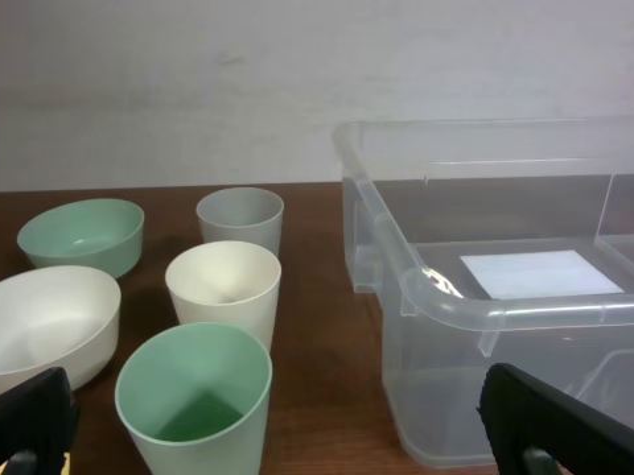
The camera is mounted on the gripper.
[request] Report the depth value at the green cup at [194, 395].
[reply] 25.9 cm
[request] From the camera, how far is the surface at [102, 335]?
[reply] 28.8 cm
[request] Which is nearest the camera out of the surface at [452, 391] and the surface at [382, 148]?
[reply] The surface at [452, 391]
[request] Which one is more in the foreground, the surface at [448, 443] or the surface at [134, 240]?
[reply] The surface at [448, 443]
